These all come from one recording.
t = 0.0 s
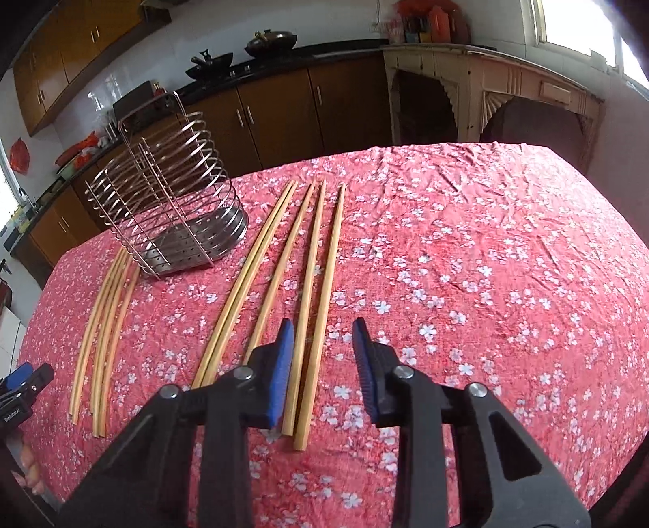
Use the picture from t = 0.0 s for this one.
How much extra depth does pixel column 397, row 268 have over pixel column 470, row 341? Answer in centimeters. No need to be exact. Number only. 5
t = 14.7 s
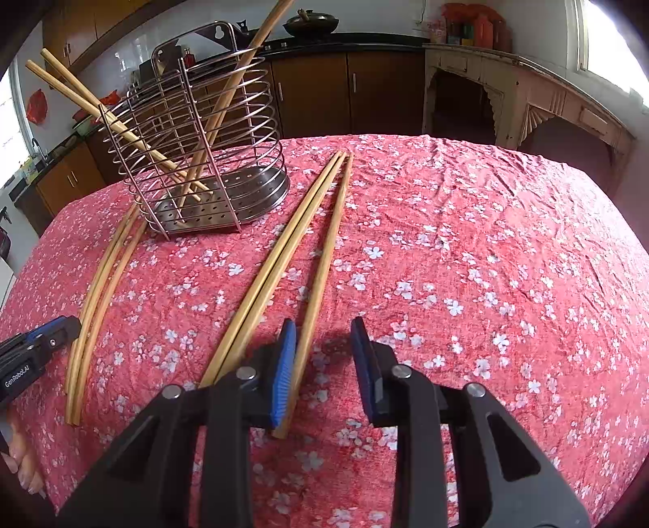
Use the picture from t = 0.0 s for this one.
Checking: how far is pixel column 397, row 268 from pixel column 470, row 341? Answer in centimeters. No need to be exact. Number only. 8
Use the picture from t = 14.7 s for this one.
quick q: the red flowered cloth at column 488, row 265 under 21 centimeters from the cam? Yes
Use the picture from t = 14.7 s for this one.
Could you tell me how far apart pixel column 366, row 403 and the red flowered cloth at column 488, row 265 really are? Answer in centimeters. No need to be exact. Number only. 14
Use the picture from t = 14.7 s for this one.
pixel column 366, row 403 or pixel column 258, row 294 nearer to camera pixel column 366, row 403
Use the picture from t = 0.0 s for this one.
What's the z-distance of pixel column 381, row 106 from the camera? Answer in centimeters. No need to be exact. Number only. 116
